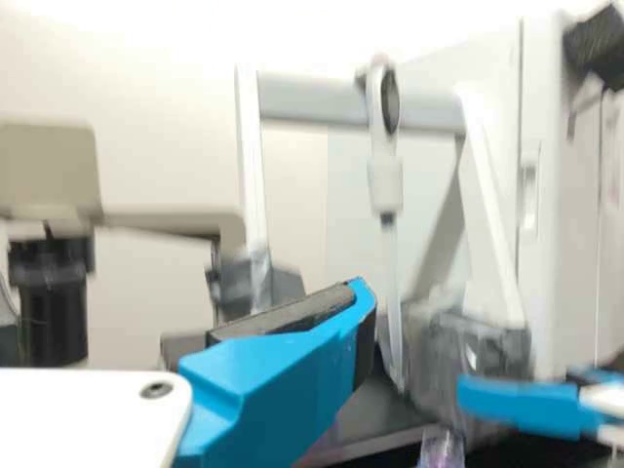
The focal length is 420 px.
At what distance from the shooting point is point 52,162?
0.32 metres

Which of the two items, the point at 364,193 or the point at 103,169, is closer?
the point at 364,193

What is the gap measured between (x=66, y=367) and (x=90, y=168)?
0.518ft

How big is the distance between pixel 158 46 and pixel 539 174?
88.5 centimetres

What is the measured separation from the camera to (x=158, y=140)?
3.348ft

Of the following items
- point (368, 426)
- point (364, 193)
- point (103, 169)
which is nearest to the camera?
point (368, 426)

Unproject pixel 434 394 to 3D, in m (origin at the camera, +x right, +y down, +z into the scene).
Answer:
(0.147, 0.192, 0.515)

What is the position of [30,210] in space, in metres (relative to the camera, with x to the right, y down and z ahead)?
(-0.209, -0.018, 0.319)

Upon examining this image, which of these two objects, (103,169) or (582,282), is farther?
(103,169)

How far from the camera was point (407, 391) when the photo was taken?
1.913 ft

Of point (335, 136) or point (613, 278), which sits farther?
point (335, 136)

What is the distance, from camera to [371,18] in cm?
113.1

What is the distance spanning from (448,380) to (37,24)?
1.05 m

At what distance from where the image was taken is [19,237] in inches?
12.58

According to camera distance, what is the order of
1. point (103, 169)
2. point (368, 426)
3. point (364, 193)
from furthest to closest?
point (103, 169) → point (364, 193) → point (368, 426)

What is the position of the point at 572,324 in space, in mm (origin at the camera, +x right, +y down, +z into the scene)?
(325, 112, 536)

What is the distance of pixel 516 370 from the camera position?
494mm

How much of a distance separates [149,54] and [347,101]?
744mm

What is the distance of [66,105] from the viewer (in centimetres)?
94.6

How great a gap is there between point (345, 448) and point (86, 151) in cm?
37.3

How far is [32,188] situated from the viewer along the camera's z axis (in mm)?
318

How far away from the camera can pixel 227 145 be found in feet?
3.54

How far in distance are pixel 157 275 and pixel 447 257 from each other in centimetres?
73.5
